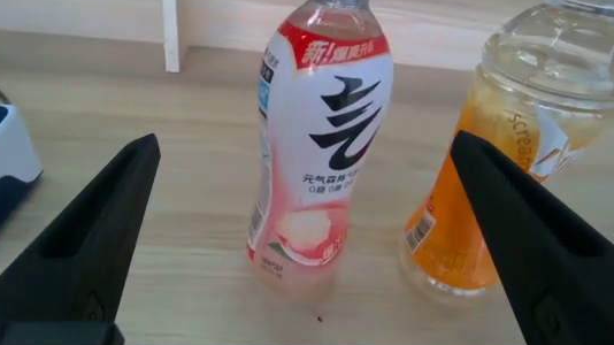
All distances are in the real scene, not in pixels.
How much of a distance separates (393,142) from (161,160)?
250 mm

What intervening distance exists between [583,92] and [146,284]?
10.74 inches

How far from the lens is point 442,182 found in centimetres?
24.1

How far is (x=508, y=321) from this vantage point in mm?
274

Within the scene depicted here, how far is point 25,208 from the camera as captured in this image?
0.285 m

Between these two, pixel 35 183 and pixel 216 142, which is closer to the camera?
pixel 35 183

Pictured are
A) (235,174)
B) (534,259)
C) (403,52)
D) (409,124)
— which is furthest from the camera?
(403,52)

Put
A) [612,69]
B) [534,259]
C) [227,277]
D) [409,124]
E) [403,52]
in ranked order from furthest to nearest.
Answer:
[403,52] > [409,124] > [227,277] > [612,69] > [534,259]

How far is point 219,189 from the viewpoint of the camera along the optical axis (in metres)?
0.335

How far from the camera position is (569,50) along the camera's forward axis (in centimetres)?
18.0

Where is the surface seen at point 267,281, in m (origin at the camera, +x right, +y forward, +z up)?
(-0.026, 0.245, -0.070)

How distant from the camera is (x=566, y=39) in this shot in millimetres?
180

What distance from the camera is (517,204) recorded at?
0.309 feet

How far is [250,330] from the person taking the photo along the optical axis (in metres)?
0.242

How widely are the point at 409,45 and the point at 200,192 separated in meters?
0.415

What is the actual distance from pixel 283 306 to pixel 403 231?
0.410 feet

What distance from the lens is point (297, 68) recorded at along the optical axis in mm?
152

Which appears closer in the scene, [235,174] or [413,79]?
[235,174]

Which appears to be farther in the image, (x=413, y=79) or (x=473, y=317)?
(x=413, y=79)

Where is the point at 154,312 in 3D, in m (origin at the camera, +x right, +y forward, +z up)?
(-0.099, 0.240, -0.090)

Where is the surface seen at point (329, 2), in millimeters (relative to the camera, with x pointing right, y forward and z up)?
(9, 151, 68)

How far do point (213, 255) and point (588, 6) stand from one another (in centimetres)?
26.1
